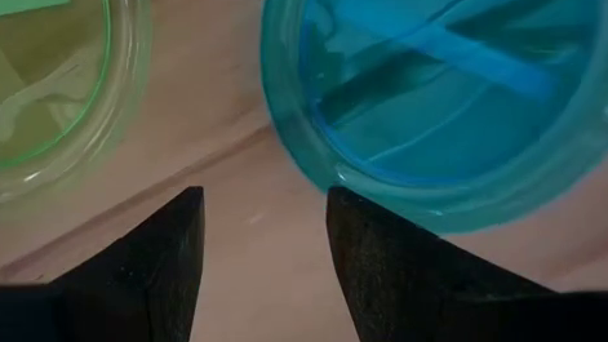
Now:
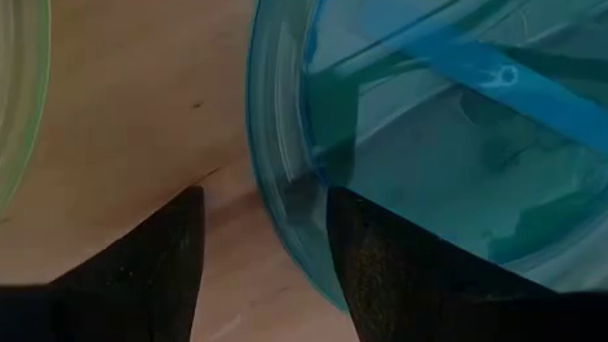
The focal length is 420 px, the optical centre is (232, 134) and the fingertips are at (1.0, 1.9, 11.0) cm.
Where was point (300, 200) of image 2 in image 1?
[300, 130]
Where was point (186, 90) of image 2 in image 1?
[227, 59]
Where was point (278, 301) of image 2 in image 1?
[288, 200]
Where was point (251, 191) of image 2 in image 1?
[269, 124]
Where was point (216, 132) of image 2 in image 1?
[245, 85]
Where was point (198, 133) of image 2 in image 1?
[234, 87]
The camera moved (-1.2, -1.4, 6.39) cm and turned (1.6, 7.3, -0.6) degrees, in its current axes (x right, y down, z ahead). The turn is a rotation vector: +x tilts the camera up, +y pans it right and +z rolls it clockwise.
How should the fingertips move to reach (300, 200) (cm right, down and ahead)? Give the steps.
Same point in image 1: (300, 130)
Lens distortion: small
Corrected for the turn = (300, 130) rotated by (-1.6, -7.3, 0.6) degrees = (246, 142)
Disparity in y = 142 - 200 = -58 px
Pixels from centre = 142 - 134 = 8 px
Depth = (focal length * move down - pixels from centre * move ahead) / disparity = (420 * (-1.4) - 8 * 6.39) / (-58) = (-588 - 51.12) / (-58) = -639.12 / (-58) = 11.0 cm
Right of the camera = (x - centre x) * depth / focal length = (300 - 232) * 11.0 / 420 = 1.8 cm
Down from the camera = (y - centre y) * depth / focal length = (200 - 134) * 11.0 / 420 = 1.7 cm
Offset = (right, down, depth) - fingertips = (1.8, 1.7, 11.0) - (1.0, 1.9, 11.0) = (0.8, -0.2, 0.0) cm
If I closed now, would that point be between the fingertips? yes
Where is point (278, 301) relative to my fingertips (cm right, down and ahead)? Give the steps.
Same point in image 1: (288, 200)
Lens distortion: small
Corrected for the turn = (288, 200) rotated by (-1.6, -7.3, 0.6) degrees = (234, 212)
Disparity in y = 212 - 301 = -89 px
Pixels from centre = 212 - 134 = 78 px
Depth = (focal length * move down - pixels from centre * move ahead) / disparity = (420 * (-1.4) - 78 * 6.39) / (-89) = (-588 - 498.42) / (-89) = -1086.42 / (-89) = 12.2 cm
Right of the camera = (x - centre x) * depth / focal length = (278 - 232) * 12.2 / 420 = 1.3 cm
Down from the camera = (y - centre y) * depth / focal length = (301 - 134) * 12.2 / 420 = 4.9 cm
Offset = (right, down, depth) - fingertips = (1.3, 4.9, 12.2) - (1.0, 1.9, 11.0) = (0.3, 3.0, 1.2) cm
If I closed now, would that point be between the fingertips? no
